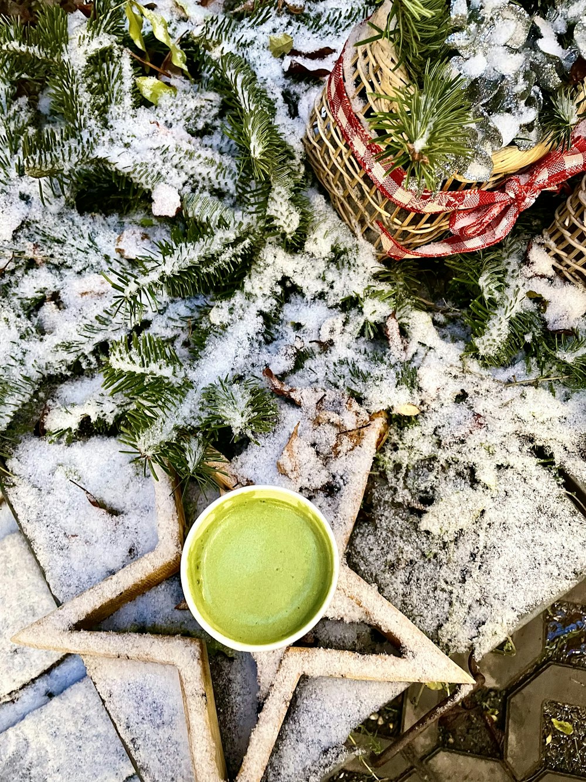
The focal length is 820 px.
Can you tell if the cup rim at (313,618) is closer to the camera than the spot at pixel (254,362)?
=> Yes
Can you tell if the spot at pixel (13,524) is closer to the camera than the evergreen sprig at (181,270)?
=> No
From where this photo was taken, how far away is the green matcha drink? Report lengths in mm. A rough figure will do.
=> 432 millimetres
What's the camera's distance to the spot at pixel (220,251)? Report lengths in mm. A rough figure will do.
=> 435 millimetres
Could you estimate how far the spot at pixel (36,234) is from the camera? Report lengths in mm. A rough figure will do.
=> 477 millimetres
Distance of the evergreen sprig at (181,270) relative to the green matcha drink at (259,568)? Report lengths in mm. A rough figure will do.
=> 163 millimetres
